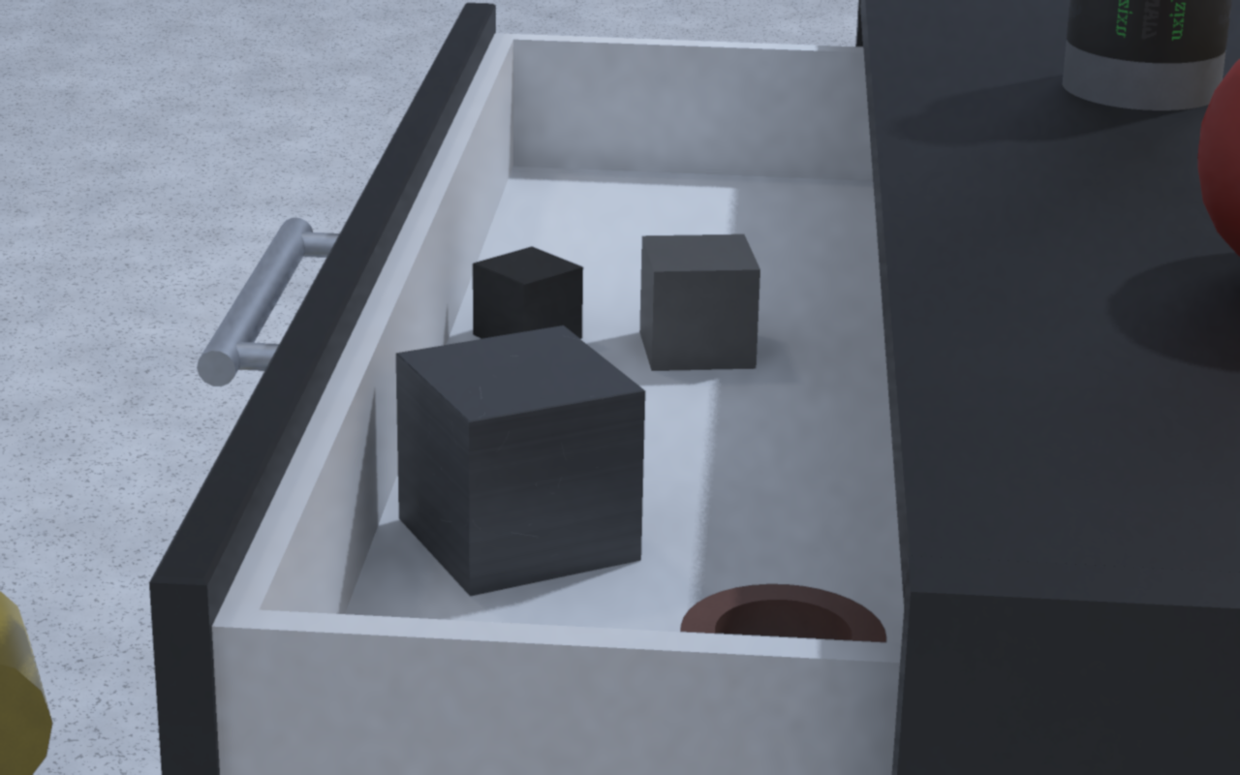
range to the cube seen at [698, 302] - 74.8 cm
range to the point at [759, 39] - 247.8 cm
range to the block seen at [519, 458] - 60.7 cm
